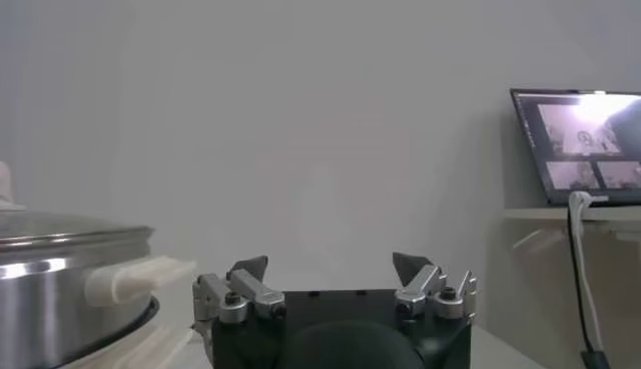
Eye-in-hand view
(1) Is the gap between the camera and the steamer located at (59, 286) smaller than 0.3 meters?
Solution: yep
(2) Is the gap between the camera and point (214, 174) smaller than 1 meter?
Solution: yep
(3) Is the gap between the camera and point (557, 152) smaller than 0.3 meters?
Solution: nope
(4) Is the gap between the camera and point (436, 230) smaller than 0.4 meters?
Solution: nope
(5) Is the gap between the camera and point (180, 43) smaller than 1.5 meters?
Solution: yep
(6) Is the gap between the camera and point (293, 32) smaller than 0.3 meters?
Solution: nope
